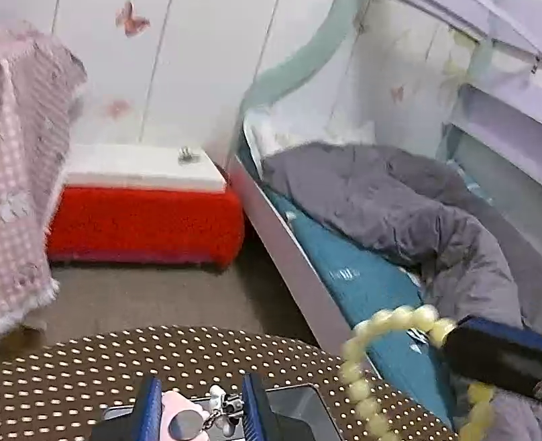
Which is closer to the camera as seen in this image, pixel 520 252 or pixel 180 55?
pixel 520 252

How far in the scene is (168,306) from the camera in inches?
54.73

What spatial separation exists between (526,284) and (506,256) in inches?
5.31

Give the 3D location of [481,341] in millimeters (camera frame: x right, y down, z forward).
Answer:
(73, 37, 124)

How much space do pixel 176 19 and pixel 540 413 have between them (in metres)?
1.613

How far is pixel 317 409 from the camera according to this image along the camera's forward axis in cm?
25.4

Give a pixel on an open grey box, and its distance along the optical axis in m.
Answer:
(307, 406), 0.256 m

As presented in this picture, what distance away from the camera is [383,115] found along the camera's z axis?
6.350 feet

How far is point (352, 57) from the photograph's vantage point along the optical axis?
5.655 feet

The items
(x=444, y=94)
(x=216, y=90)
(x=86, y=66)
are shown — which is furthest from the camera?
(x=444, y=94)

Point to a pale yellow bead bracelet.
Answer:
[361, 399]

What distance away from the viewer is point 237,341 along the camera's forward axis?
1.217 feet

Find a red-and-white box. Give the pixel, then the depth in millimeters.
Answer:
[146, 205], 1341 millimeters

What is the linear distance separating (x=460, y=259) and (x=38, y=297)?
1061mm

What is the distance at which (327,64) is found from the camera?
5.562ft

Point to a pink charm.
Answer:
(183,433)

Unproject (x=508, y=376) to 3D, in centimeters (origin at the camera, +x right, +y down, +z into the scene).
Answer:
(7.9, 4.6, 11.1)

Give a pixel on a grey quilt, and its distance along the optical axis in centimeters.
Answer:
(401, 218), 122.7 centimeters

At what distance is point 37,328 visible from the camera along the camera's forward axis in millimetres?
1085

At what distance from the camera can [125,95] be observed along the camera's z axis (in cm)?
146.4

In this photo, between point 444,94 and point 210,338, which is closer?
point 210,338

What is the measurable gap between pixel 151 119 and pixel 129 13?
0.438 m
